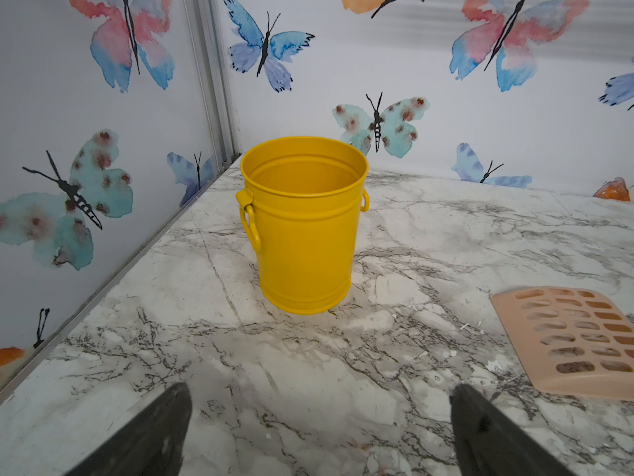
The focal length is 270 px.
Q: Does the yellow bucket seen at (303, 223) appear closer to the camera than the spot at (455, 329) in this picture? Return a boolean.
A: True
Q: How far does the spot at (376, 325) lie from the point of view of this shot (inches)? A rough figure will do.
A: 9 in
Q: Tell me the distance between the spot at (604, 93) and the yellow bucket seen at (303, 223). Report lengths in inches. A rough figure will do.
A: 19 in
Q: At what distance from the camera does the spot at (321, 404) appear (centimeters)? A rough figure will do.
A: 18 cm
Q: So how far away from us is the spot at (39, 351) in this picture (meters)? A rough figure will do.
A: 0.26 m
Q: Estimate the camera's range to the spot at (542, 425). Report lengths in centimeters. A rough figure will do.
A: 18 cm
